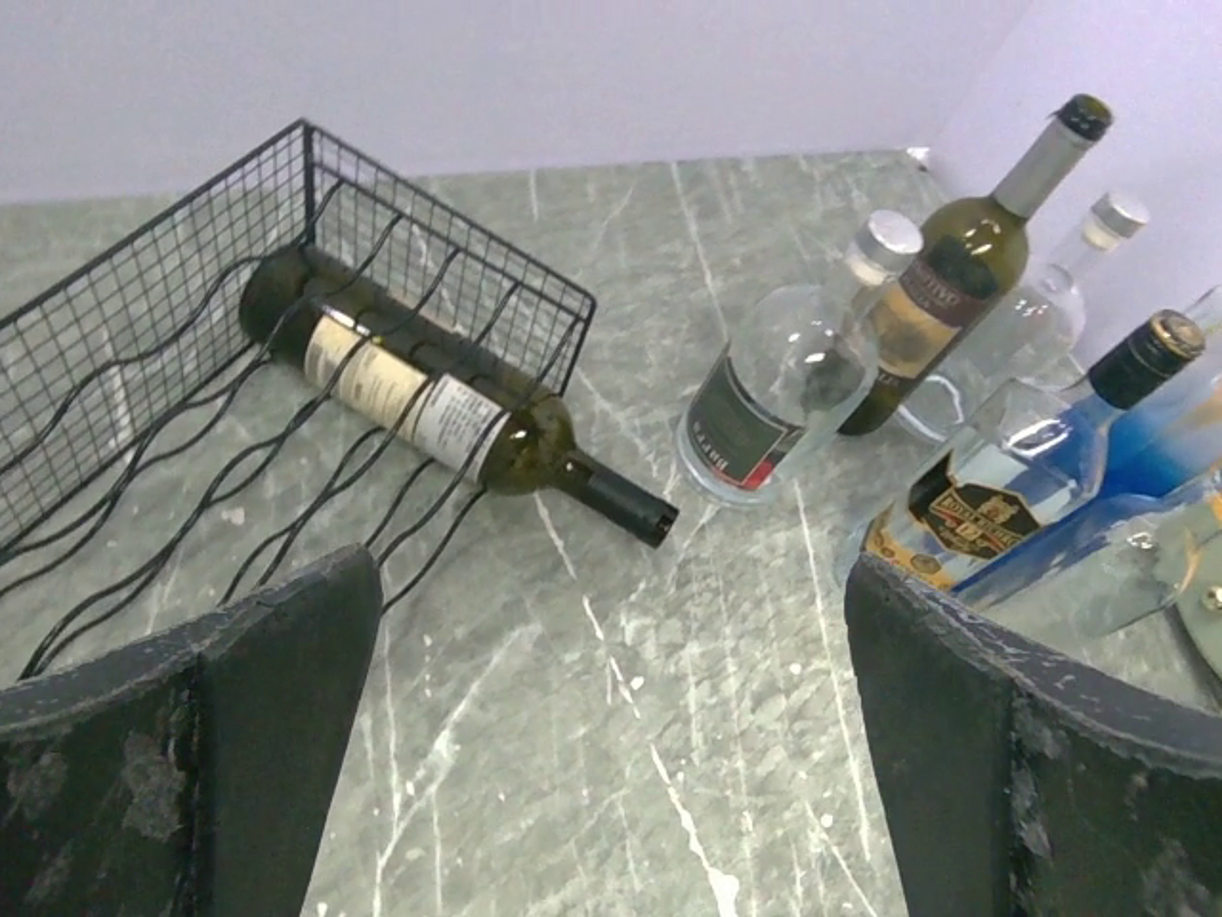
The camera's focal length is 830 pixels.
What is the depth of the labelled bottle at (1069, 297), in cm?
63.6
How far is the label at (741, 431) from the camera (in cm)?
54.5
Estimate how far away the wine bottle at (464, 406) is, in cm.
49.6
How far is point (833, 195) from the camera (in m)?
0.86
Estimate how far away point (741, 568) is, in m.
0.58
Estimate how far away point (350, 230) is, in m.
0.63
